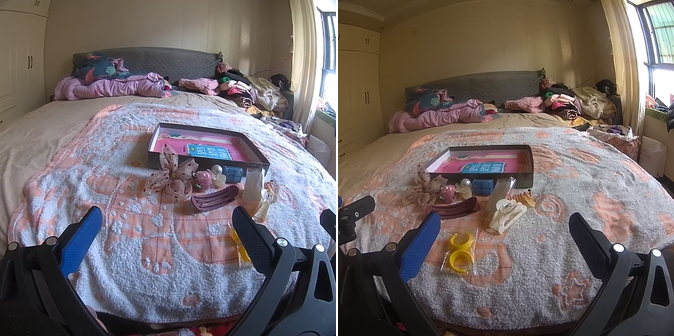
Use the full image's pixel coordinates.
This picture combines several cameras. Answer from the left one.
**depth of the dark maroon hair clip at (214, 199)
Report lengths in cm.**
Roughly 27.7 cm.

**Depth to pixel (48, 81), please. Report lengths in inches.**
The depth is 72.9 in.

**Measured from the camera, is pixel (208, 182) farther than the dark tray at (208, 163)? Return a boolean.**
false

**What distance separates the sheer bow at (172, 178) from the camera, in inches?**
I'd say 11.6 in.

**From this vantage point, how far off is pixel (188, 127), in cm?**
Approximately 52.5 cm.

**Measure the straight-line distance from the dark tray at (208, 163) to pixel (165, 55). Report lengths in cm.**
Approximately 206.2 cm.

